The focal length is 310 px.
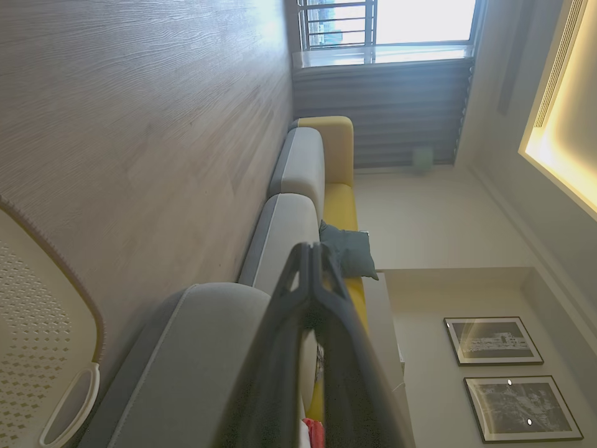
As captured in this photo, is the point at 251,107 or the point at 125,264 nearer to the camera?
the point at 125,264

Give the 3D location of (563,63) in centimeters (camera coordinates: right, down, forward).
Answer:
(225.5, -137.6, 233.2)

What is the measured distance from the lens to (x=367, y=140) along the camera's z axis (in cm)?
370.4

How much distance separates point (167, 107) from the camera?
910 millimetres

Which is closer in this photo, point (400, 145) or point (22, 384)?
point (22, 384)

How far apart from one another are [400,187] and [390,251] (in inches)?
43.32

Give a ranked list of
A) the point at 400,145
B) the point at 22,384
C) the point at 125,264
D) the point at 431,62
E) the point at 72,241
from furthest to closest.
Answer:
the point at 400,145
the point at 431,62
the point at 125,264
the point at 72,241
the point at 22,384

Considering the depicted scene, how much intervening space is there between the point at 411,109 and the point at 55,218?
3615mm

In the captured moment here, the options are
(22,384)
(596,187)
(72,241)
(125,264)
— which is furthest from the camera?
(596,187)

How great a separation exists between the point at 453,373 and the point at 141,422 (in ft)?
7.07

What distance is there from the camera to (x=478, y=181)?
11.307 feet

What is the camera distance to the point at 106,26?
2.177ft

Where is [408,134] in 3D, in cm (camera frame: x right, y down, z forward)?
(133.4, -109.6, 359.5)

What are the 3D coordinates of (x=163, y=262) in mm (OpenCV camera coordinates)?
(-382, 108, 888)

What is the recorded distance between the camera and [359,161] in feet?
12.70

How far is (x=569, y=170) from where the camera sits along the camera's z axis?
242.3 centimetres

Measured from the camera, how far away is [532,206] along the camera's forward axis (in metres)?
2.71

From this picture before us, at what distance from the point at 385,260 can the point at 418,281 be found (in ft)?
1.13

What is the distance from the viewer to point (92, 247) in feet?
2.09

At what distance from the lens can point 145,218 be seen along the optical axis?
2.649 feet

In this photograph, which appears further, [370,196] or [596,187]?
[370,196]

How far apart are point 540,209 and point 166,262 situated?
3.11 meters

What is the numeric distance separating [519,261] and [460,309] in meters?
0.66
